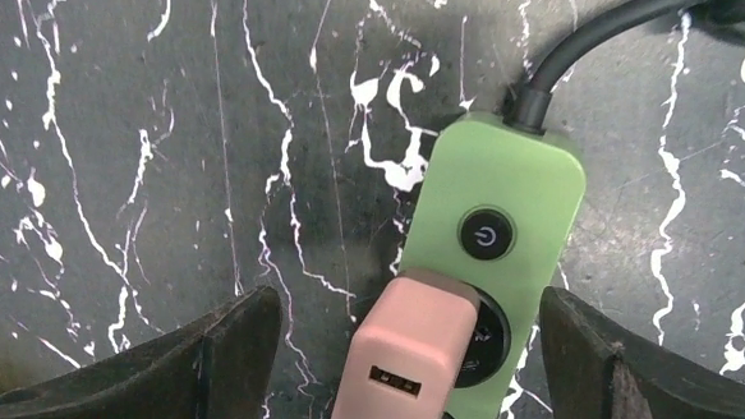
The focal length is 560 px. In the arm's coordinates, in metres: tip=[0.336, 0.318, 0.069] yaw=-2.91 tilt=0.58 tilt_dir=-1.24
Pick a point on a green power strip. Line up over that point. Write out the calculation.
Green power strip: at (504, 183)
Where the gripper would land: (406, 298)
Gap right in the image ≈ 0.027 m
Gap up in the image ≈ 0.028 m
Image right, in the arm's axes = (cos(yaw), sin(yaw)) = (cos(-2.91), sin(-2.91)) = (-0.973, -0.230)
Image up, in the arm's axes = (-sin(yaw), cos(yaw)) = (0.230, -0.973)
Move = gap right × image right + gap up × image up = 0.027 × (-0.973, -0.230) + 0.028 × (0.230, -0.973) = (-0.020, -0.033) m
Goal = tip + move = (0.336, 0.318) + (-0.020, -0.033) = (0.316, 0.285) m
Length of the move = √((-0.020)² + (-0.033)²) = 0.039 m
Lined up already (within 0.02 m)? 0.039 ≥ 0.02, so no
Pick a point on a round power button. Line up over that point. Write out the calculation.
Round power button: at (484, 226)
Where the gripper would land: (406, 298)
Gap right in the image ≈ 0.021 m
Gap up in the image ≈ 0.015 m
Image right, in the arm's axes = (cos(yaw), sin(yaw)) = (cos(-2.91), sin(-2.91)) = (-0.973, -0.230)
Image up, in the arm's axes = (-sin(yaw), cos(yaw)) = (0.230, -0.973)
Move = gap right × image right + gap up × image up = 0.021 × (-0.973, -0.230) + 0.015 × (0.230, -0.973) = (-0.017, -0.019) m
Goal = tip + move = (0.336, 0.318) + (-0.017, -0.019) = (0.319, 0.299) m
Length of the move = √((-0.017)² + (-0.019)²) = 0.025 m
Lined up already (within 0.02 m)? 0.025 ≥ 0.02, so no
